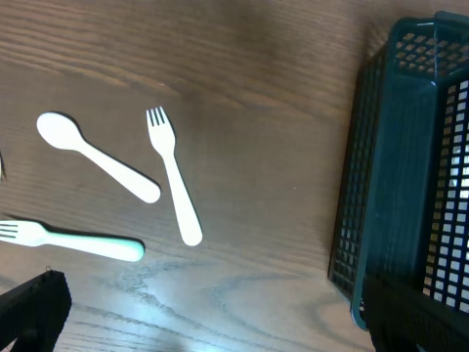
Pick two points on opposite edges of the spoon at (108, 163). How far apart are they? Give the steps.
True span: about 16.1 cm
Endpoints: (38, 117), (159, 197)
Apparent span = sqrt((159 - 38)^2 + (197 - 117)^2) = 145 px
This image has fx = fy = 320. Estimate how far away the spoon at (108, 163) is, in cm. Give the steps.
Distance from the camera = focal length * true span / apparent span = 320 * 16.1 / 145 = 35.5 cm
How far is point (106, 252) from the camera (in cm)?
34.6
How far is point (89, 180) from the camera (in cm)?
35.2
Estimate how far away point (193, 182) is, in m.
0.361
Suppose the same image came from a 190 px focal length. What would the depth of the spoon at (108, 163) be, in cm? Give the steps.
Distance from the camera = focal length * true span / apparent span = 190 * 16.1 / 145 = 21.1 cm
